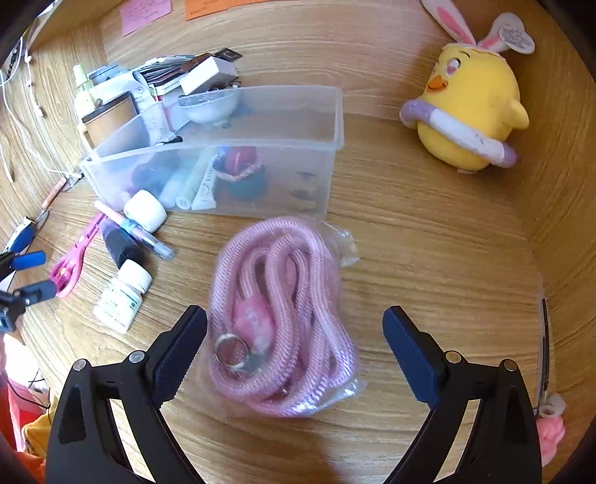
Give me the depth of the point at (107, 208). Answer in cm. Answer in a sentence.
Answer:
The point at (107, 208) is at a depth of 18.1 centimetres.
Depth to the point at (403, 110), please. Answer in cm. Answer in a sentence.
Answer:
The depth of the point at (403, 110) is 23.2 centimetres.
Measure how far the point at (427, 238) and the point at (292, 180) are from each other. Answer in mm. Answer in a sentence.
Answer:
The segment joining the point at (427, 238) and the point at (292, 180) has a length of 121 millimetres.
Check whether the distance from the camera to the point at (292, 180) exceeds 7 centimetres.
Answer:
yes
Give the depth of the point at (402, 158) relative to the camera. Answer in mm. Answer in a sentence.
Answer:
From the lens, the point at (402, 158) is about 247 millimetres away.
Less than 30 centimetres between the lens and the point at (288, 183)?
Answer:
yes
